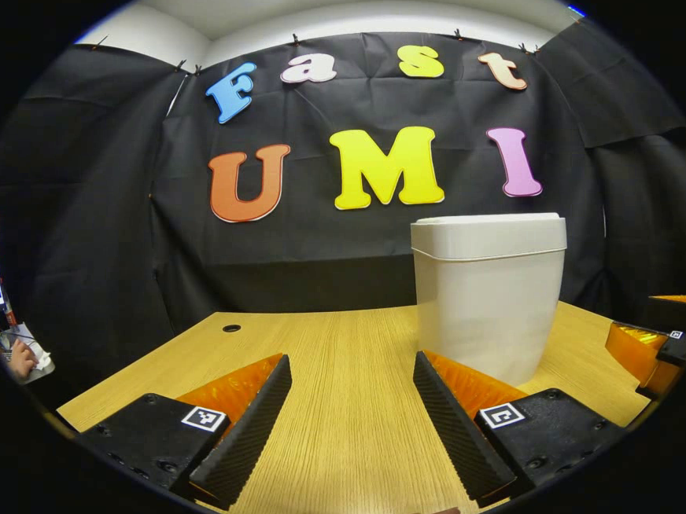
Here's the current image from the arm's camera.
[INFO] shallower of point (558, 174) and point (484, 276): point (484, 276)
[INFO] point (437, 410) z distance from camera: 9cm
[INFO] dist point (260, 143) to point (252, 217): 29cm
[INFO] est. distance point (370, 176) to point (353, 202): 11cm
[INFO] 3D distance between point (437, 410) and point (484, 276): 19cm
